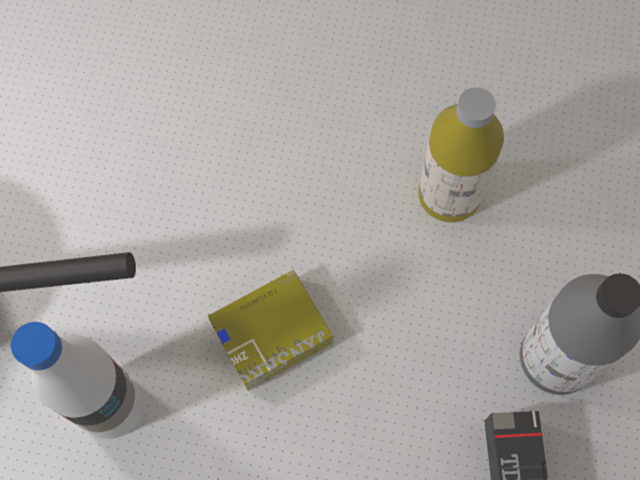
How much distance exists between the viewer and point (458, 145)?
75.8 centimetres

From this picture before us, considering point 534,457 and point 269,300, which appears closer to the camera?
point 534,457

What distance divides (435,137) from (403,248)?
0.14 m

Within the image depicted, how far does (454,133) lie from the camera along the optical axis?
2.475 ft

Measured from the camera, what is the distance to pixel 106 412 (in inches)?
28.78

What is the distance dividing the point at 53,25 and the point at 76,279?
1.154 feet

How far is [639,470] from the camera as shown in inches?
31.56

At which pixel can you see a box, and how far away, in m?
(270, 329), 0.822 m

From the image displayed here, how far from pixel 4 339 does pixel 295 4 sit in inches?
17.96

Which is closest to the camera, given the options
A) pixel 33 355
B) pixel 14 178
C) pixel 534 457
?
pixel 33 355

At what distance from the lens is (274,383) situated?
2.733ft

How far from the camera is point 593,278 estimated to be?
0.70m

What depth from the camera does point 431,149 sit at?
79.0cm

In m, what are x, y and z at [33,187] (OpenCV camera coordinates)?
(-0.285, -0.052, 0.905)

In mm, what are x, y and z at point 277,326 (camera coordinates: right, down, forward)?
(-38, 78, 823)

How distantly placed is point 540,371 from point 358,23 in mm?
416

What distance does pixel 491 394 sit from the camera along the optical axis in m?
0.83

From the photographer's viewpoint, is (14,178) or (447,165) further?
(14,178)
